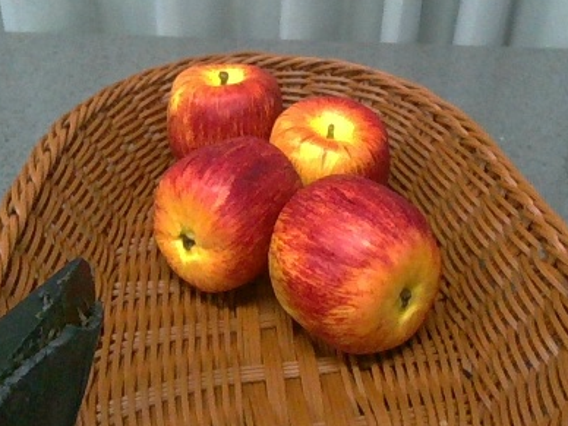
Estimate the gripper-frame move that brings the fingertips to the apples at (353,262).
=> Right: 2.1 centimeters, down: 8.2 centimeters, forward: 9.3 centimeters.
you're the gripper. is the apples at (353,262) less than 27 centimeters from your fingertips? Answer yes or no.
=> Yes.
